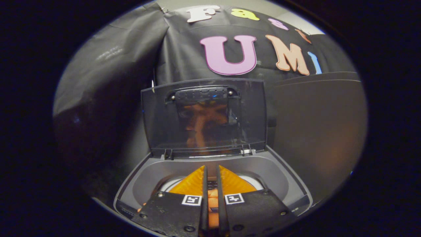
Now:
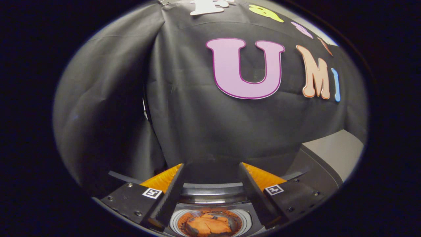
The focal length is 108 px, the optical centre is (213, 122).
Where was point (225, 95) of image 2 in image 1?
[216, 74]
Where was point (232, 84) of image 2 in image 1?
[220, 66]
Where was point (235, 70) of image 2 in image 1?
[221, 56]
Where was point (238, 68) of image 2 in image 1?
[223, 55]
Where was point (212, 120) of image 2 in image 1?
hidden
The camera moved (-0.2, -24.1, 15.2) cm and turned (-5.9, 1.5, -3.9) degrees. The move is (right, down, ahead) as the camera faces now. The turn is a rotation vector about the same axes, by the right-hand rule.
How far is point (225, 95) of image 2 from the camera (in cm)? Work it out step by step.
Match in image 1: (216, 74)
Lens distortion: too large to triangulate
Depth by eye ≈ 28.8 cm
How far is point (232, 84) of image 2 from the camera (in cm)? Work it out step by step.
Match in image 1: (220, 66)
Lens distortion: too large to triangulate
Depth by eye ≈ 27.2 cm
